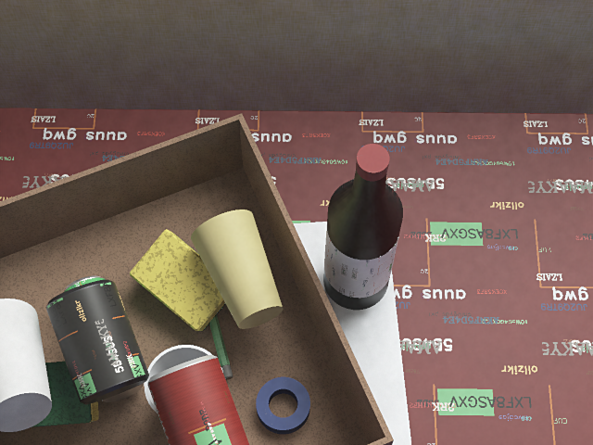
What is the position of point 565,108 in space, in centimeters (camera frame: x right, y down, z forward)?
(39.7, -16.9, 161.0)

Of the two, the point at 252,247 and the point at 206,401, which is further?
the point at 252,247

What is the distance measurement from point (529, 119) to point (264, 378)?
1.530 feet

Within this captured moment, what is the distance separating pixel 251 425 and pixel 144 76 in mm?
576

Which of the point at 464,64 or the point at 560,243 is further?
the point at 464,64

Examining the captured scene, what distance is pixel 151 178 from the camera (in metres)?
1.256

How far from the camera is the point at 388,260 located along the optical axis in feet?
3.765

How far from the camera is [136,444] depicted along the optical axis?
1.186m

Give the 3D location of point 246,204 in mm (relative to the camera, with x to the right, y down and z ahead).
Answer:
(-59, -22, 1305)

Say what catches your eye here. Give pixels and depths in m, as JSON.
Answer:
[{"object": "can", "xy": [96, 341], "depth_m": 1.079}, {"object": "cup", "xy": [239, 267], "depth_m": 1.151}]

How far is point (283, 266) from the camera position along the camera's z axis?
1.273 m

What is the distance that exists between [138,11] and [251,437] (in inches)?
22.34

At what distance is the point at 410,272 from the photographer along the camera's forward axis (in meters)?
1.274

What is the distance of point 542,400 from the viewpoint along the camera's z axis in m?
1.211

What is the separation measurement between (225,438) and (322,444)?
17.2 cm

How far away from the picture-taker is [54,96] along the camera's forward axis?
1596 millimetres

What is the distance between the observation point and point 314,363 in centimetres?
122.4

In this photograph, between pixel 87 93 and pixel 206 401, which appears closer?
pixel 206 401
